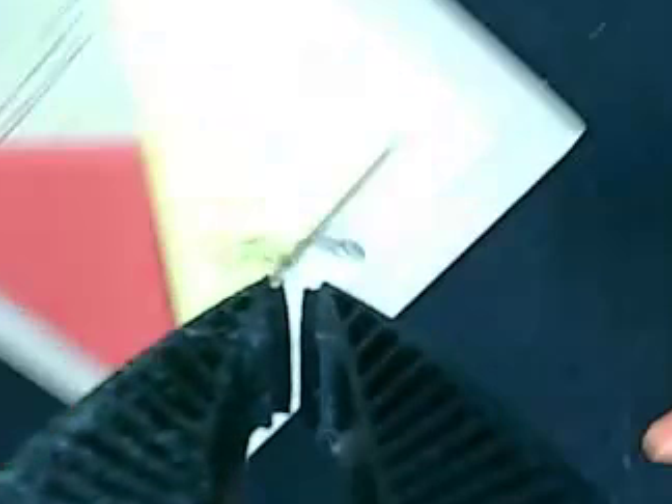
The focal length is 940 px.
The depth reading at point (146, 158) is 20.1 cm.
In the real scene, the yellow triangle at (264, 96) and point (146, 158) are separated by 2.9 cm, point to point.
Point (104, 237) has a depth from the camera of 20.8 cm.
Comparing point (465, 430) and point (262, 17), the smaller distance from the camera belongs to point (465, 430).
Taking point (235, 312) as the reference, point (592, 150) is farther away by 7.3 cm.
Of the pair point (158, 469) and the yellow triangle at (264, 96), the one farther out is the yellow triangle at (264, 96).
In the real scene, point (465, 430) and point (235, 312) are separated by 3.7 cm, point to point.
